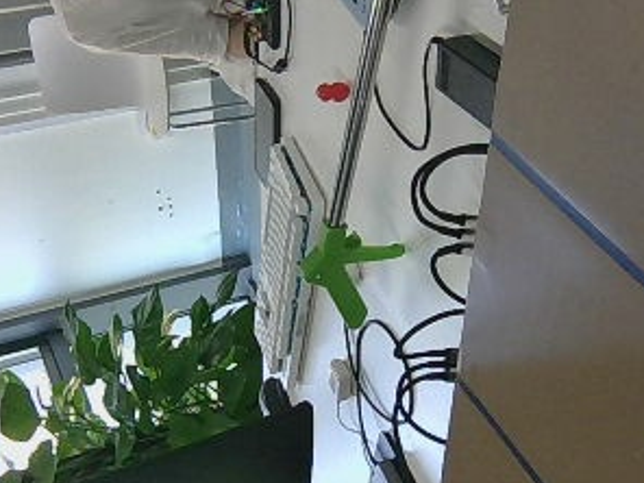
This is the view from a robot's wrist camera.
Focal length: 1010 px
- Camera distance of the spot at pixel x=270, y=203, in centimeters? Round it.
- 141cm
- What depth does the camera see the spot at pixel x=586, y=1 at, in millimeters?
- 597mm
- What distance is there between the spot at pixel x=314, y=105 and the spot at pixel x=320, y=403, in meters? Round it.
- 0.47m
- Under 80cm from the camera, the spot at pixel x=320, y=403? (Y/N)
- N
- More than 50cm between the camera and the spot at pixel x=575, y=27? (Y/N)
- Y
